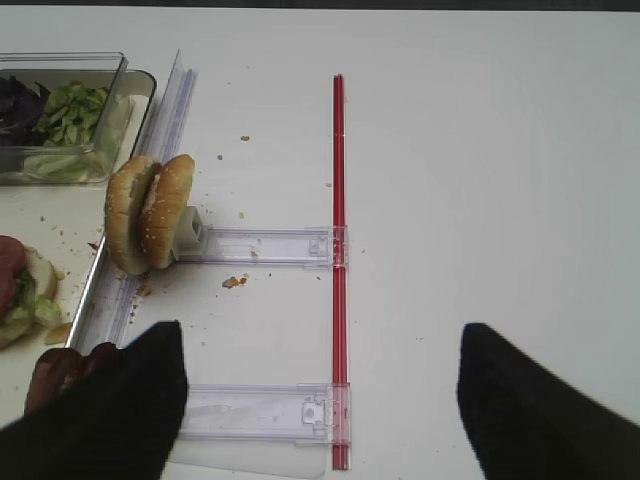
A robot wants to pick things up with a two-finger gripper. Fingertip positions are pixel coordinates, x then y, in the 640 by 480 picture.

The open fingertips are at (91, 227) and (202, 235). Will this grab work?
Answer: Yes

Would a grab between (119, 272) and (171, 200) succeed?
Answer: No

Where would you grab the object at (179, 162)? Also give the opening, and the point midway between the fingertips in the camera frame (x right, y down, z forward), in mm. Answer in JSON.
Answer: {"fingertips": [[96, 219], [216, 190]], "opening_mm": 86, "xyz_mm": [-119, -14, 355]}

